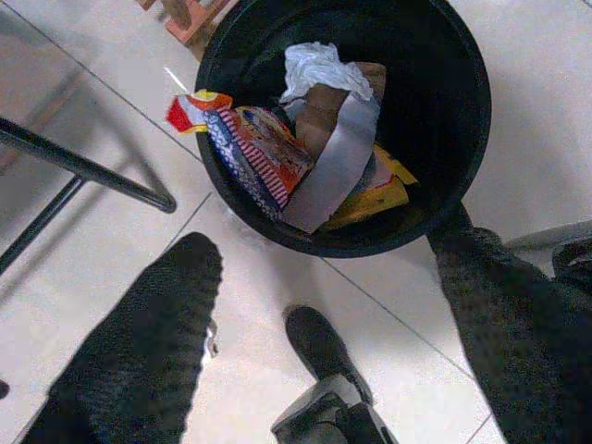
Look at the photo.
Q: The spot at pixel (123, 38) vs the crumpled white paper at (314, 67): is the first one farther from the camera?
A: yes
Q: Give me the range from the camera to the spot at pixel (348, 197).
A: Its depth is about 432 millimeters.
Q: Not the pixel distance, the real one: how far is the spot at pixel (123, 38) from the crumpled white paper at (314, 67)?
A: I'd say 337 millimeters.
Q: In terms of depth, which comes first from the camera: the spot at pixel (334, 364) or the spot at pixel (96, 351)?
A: The spot at pixel (96, 351).
